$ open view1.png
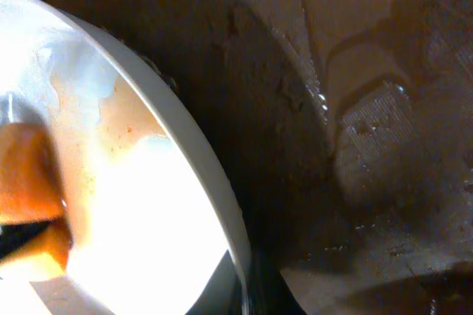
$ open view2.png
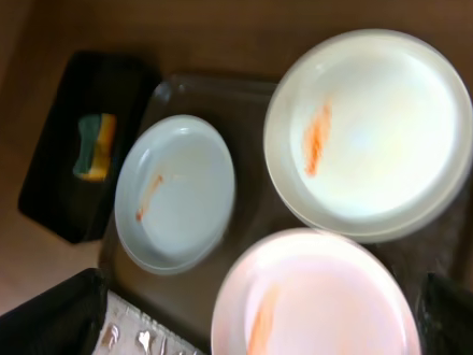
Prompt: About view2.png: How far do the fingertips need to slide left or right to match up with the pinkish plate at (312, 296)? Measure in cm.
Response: 4.8 centimetres to the right to line up with the pinkish plate at (312, 296).

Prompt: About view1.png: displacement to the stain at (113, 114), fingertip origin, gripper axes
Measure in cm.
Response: Go 5.2 centimetres to the left, 4.1 centimetres up and 3.4 centimetres forward.

